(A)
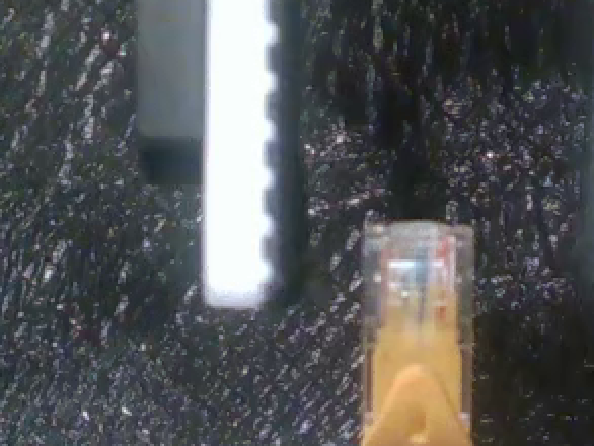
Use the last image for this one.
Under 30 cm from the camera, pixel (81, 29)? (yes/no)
no
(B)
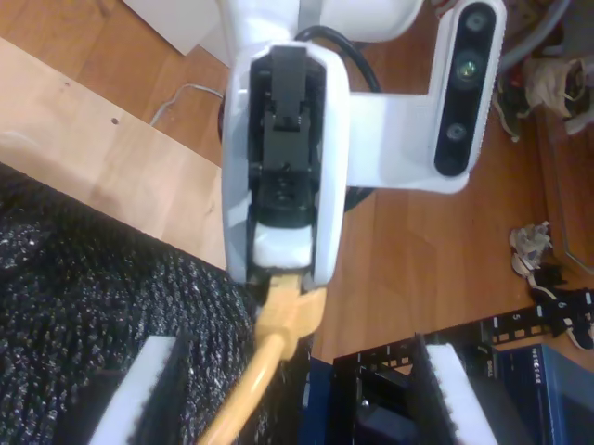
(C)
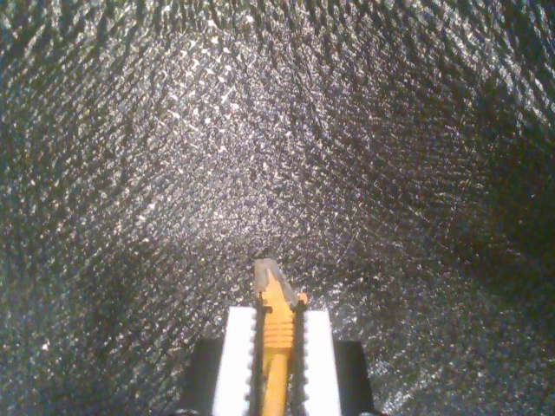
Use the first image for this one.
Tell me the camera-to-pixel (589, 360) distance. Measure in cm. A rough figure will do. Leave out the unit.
36
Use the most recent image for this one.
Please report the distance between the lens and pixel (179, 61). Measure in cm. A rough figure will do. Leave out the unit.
34
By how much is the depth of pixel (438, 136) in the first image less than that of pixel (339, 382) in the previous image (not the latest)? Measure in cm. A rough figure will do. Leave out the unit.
30
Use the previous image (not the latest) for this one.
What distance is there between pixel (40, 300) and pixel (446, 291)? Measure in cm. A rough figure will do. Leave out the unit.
242
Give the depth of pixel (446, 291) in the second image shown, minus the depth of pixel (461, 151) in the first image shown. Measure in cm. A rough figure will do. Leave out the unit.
229
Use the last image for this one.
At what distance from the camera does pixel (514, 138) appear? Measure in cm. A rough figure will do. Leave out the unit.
36
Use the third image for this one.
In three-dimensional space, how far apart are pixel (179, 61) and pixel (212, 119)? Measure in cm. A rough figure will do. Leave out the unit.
4
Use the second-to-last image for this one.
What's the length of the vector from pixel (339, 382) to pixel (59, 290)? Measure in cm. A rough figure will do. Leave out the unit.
37
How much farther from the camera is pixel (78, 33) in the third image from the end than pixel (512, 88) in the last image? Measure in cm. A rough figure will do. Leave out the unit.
6
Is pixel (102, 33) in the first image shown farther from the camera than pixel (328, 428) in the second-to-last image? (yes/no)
no
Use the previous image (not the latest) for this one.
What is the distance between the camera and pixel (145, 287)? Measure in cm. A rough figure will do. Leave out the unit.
50
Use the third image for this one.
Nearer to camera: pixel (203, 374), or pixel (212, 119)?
pixel (203, 374)
